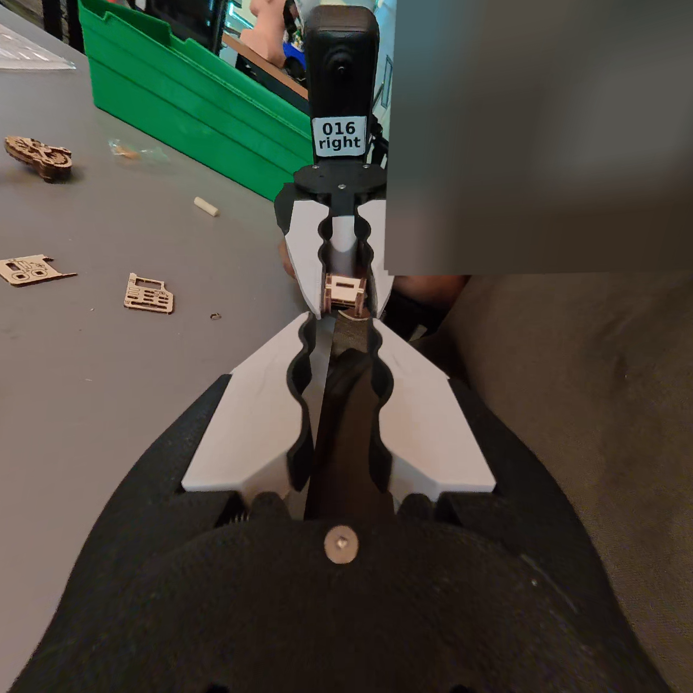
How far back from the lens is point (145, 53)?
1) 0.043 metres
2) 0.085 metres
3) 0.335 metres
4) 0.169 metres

3)

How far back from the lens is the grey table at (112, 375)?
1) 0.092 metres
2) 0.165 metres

2)

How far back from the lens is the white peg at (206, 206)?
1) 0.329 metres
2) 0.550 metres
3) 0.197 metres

1)

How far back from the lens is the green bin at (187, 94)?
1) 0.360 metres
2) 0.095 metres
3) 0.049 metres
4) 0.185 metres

1)

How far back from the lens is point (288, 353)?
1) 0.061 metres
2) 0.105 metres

2)

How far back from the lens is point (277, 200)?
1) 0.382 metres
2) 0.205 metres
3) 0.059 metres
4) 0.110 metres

2)

